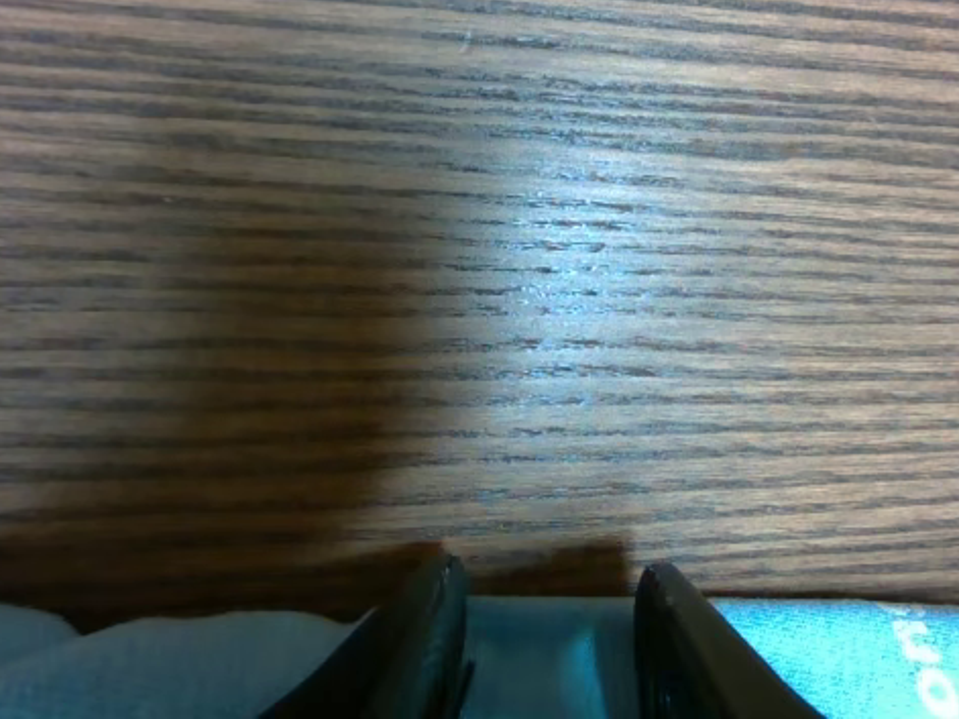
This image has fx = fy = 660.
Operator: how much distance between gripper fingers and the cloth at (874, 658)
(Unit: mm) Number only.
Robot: 55
